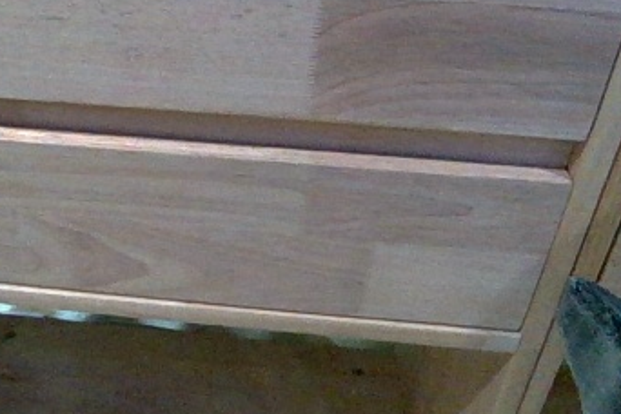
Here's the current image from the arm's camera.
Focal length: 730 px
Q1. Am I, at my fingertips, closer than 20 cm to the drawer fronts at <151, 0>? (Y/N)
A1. N

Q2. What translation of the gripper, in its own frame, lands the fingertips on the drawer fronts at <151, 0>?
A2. left: 3.8 cm, then down: 6.5 cm, then forward: 31.9 cm

